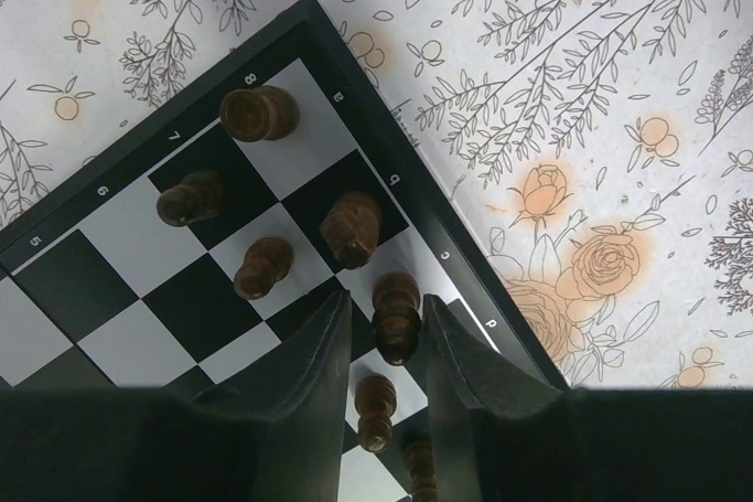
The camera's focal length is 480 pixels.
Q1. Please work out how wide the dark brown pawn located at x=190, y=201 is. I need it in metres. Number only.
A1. 0.013

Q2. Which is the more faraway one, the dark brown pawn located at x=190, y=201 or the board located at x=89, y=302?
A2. board

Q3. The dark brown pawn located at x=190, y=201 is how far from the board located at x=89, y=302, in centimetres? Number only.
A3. 6.9

